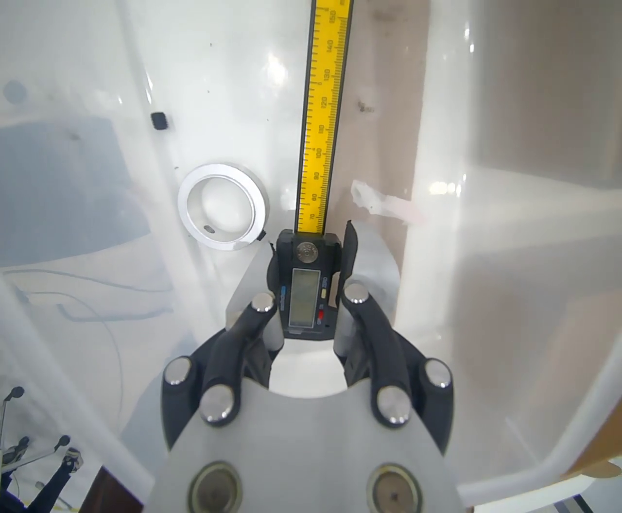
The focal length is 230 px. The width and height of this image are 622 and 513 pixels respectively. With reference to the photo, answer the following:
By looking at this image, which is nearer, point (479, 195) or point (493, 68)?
point (493, 68)

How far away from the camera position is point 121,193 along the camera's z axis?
0.437ft

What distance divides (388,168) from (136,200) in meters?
0.149

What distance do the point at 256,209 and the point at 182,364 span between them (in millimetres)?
87

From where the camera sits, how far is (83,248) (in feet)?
0.483

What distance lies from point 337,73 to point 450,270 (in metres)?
0.138

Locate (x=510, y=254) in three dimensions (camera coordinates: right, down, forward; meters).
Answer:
(0.100, 0.004, 0.113)

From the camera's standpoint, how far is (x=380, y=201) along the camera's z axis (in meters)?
0.139

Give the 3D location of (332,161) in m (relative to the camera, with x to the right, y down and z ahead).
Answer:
(0.010, -0.039, 0.106)

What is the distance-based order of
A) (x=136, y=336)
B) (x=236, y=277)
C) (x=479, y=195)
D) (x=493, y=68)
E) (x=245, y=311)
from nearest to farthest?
(x=245, y=311) → (x=493, y=68) → (x=479, y=195) → (x=236, y=277) → (x=136, y=336)

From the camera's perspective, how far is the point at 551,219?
0.293 feet

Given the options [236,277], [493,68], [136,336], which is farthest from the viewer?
[136,336]

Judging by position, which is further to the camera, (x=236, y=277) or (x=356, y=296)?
(x=236, y=277)

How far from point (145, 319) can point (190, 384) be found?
14.0 cm

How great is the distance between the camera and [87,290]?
16.0 centimetres

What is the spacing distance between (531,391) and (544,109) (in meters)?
0.127

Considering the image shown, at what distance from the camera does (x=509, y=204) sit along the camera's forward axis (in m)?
0.110

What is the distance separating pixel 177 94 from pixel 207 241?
0.079m

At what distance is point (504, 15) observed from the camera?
0.092 m

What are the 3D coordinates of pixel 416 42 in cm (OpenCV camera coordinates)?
(5.2, -10.1, 10.8)

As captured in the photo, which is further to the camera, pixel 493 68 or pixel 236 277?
pixel 236 277

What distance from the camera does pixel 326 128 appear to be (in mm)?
100

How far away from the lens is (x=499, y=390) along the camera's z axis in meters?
0.123
